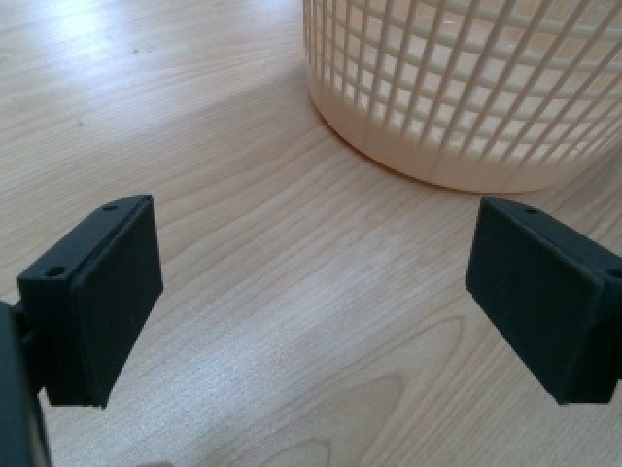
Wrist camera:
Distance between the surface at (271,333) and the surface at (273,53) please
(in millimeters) Somewhere around 207 millimetres.
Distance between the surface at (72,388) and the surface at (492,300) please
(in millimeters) Somewhere around 91 millimetres.
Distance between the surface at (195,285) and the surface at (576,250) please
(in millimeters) Somewhere around 140 millimetres.
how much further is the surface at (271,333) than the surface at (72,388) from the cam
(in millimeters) It's 94 millimetres deeper.
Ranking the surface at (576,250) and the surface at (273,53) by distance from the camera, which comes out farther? The surface at (273,53) is further away.
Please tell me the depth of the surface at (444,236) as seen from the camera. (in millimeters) It's about 207 millimetres away.
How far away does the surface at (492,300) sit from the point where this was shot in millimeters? It's 101 millimetres away.
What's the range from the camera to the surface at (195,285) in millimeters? About 178 millimetres.
